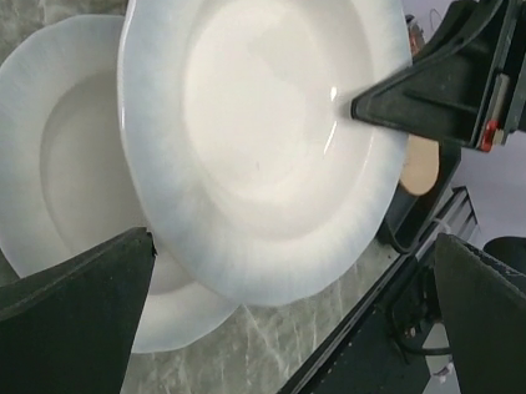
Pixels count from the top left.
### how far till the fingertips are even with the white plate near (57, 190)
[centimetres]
~7.8 cm.

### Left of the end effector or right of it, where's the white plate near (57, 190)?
Left.

